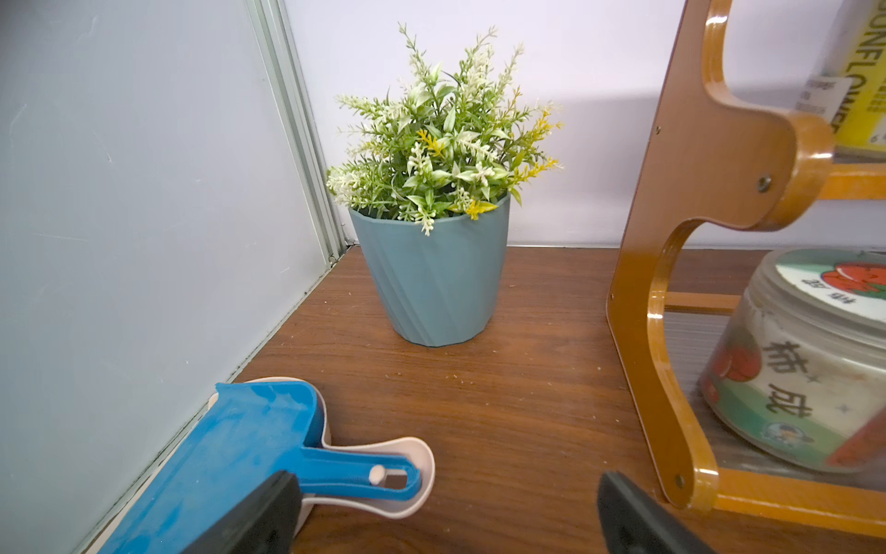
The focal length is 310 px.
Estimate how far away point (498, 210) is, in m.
0.23
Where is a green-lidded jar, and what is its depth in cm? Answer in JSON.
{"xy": [795, 372], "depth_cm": 15.6}
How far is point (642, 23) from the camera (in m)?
0.34
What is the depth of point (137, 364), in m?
0.25
